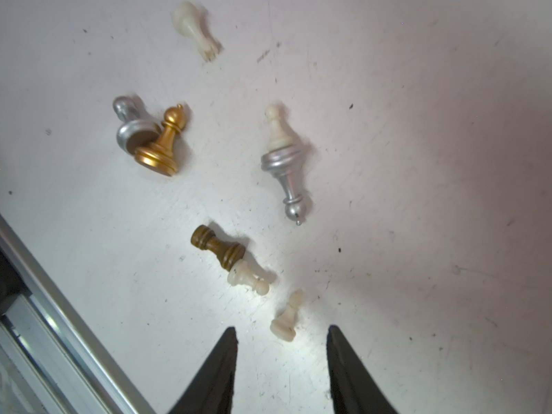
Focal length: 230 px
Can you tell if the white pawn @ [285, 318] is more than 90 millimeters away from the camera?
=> yep
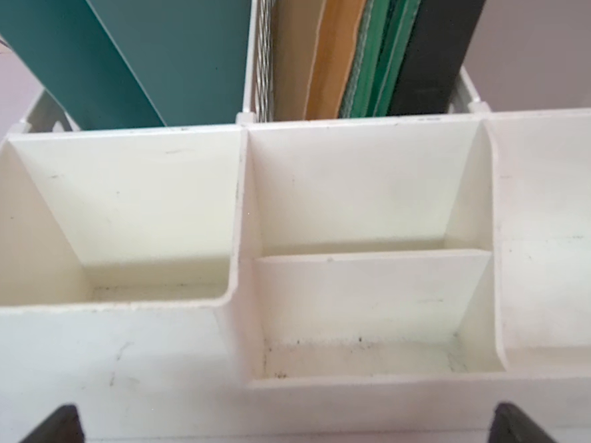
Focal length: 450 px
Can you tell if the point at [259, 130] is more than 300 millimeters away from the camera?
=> nope
